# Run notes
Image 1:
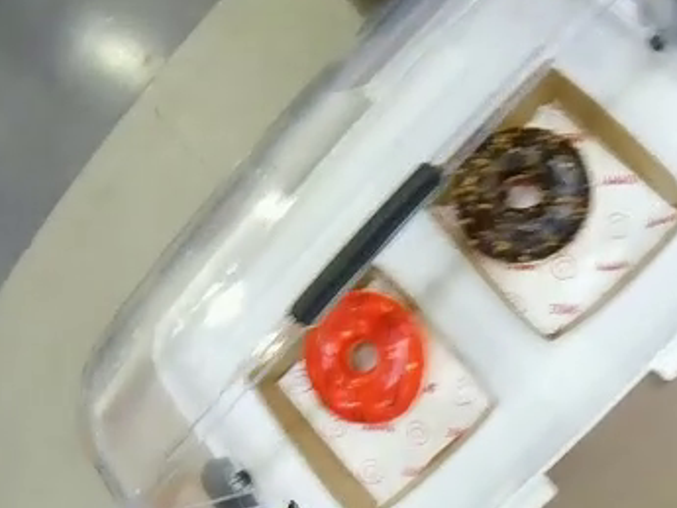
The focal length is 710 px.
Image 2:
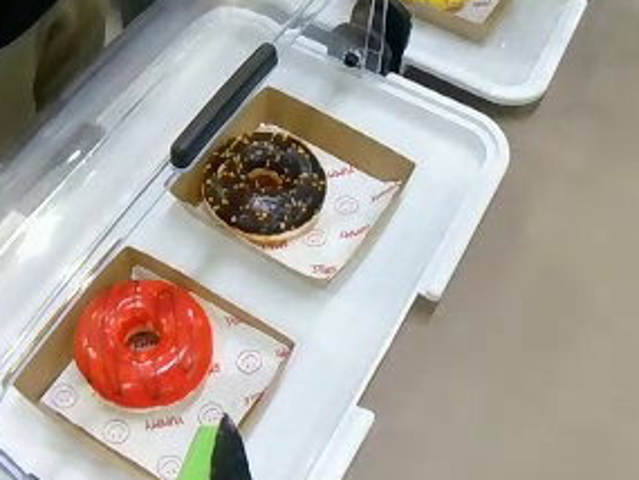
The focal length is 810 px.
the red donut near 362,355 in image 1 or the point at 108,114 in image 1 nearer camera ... The red donut near 362,355 in image 1.
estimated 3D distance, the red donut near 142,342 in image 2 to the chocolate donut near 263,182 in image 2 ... 15.5 centimetres.
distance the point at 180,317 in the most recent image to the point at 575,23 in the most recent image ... 47.6 centimetres.
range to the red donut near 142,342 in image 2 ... 53.1 centimetres.
